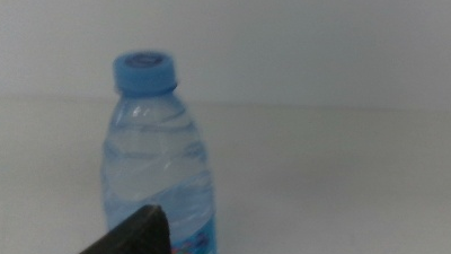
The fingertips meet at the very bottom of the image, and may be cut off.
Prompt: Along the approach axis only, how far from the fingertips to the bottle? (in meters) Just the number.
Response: 0.143

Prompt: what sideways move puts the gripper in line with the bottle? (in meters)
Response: 0.083 to the left

